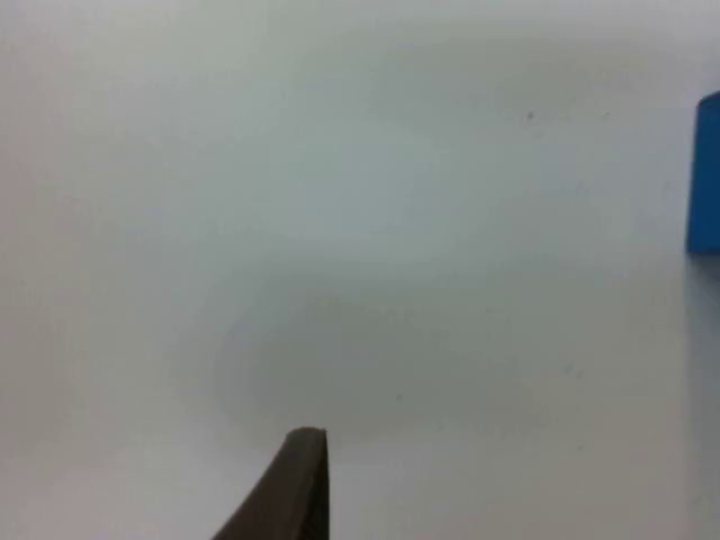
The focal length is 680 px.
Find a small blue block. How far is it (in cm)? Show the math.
Pixel: (703, 224)
Edge pixels: (703, 99), (703, 253)
Size in the image = 253 - 99 = 154 px
True size ~ 5.1 cm
Distance from the camera = focal length * true size / size in the image = 680 * 5.1 / 154 = 22.5 cm
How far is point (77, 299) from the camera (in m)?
0.187
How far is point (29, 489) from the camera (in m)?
0.185
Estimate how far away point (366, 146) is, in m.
0.203
